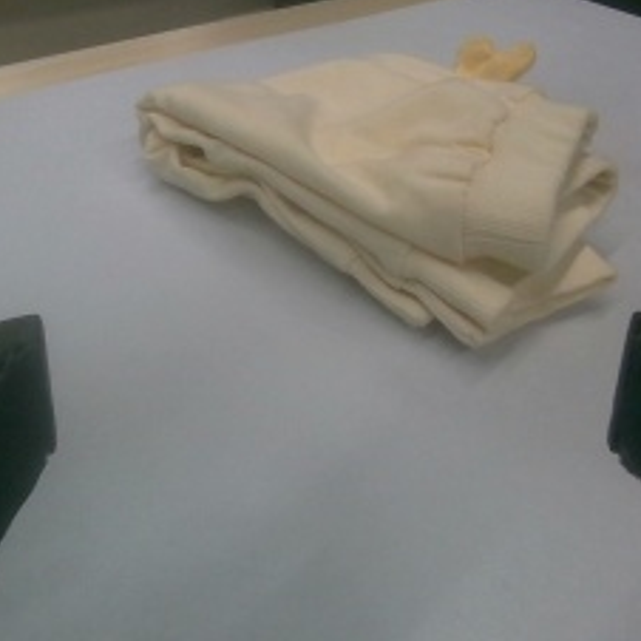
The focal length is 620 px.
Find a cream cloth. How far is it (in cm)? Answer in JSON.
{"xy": [418, 165], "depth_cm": 22.2}
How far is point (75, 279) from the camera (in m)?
0.250
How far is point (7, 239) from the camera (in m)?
0.267
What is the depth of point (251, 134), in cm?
25.5
